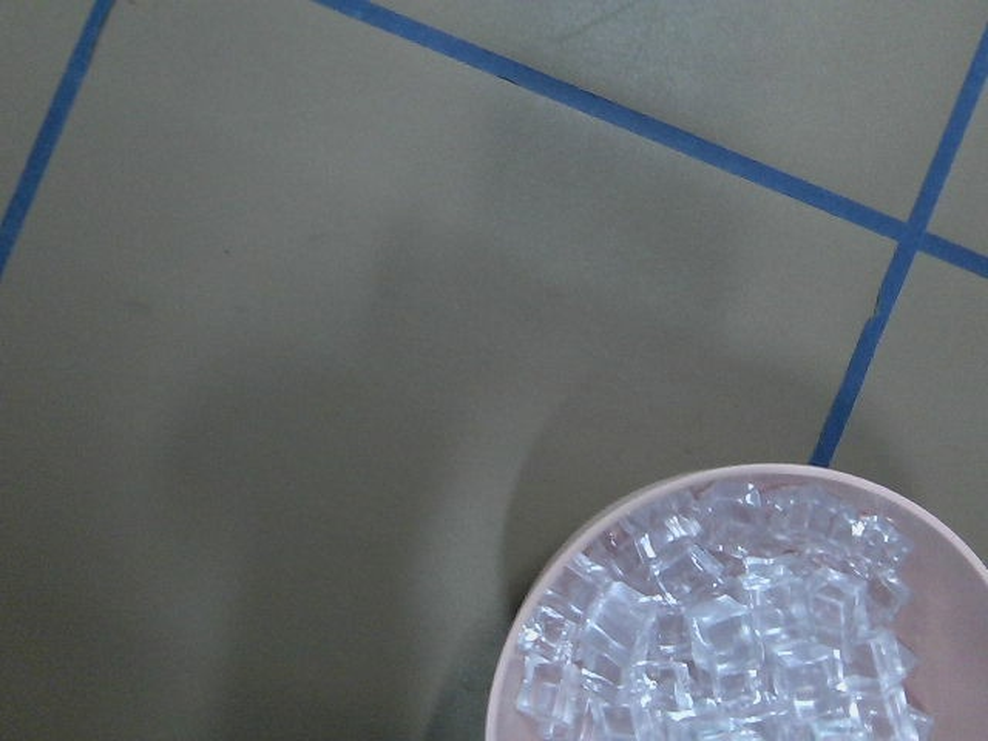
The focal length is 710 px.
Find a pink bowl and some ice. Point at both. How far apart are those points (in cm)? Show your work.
Pink bowl: at (942, 624), depth ≈ 29.1 cm
Ice: at (726, 644), depth ≈ 29.1 cm
Difference in the image plane ≈ 8.9 cm
Depth difference = 29.1 − 29.1 = 0.0 cm
Straight-line distance = √(difference in the image plane² + depth difference²) = √(8.9² + 0.0²) = 8.9 cm
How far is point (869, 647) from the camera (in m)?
0.29
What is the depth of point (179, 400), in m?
0.34
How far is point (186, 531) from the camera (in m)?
0.34
